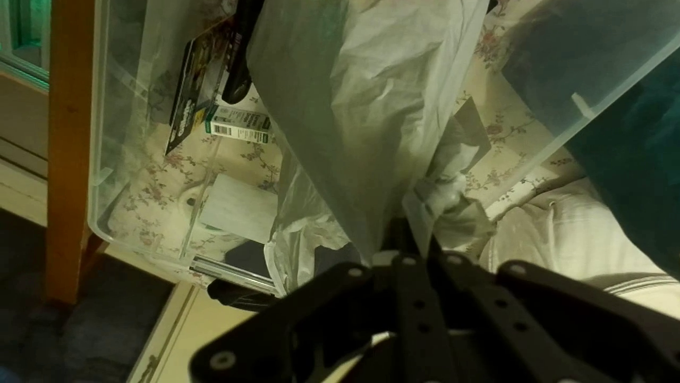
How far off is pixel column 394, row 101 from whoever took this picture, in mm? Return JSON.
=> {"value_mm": 175}
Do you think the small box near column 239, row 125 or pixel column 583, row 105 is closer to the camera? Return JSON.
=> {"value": "pixel column 583, row 105"}
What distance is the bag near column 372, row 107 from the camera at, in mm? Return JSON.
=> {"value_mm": 178}
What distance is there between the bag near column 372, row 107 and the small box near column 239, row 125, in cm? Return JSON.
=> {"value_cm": 50.7}
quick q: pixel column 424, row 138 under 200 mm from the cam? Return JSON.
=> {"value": true}
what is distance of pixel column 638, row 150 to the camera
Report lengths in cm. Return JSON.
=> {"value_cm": 43.2}
